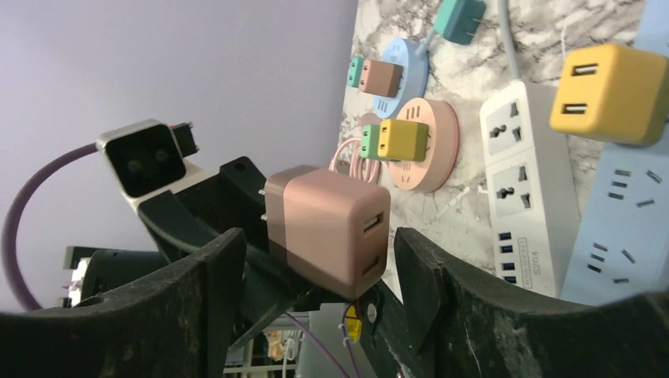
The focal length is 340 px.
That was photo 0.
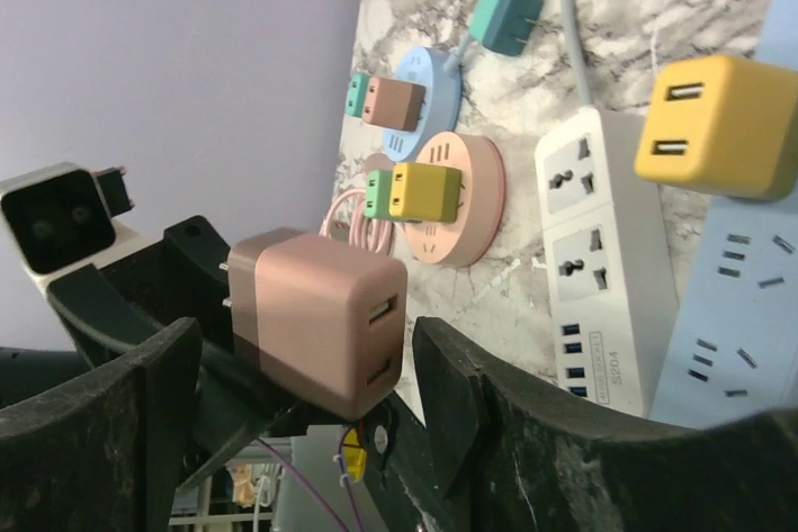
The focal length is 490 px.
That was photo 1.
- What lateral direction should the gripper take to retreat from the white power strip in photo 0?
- left
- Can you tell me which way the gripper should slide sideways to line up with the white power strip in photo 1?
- right
